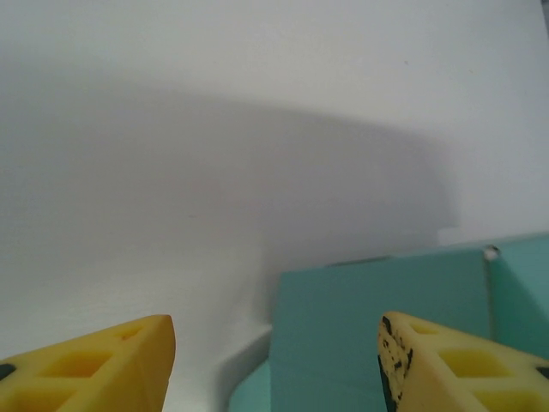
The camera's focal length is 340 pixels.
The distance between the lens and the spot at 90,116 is 154 millimetres.
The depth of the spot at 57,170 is 143 millimetres.
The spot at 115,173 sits 156 millimetres from the camera.
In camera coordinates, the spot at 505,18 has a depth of 481 millimetres.
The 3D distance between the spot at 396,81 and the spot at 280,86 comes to 137 millimetres.
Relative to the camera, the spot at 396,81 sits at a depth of 300 millimetres.
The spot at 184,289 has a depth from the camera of 165 millimetres.
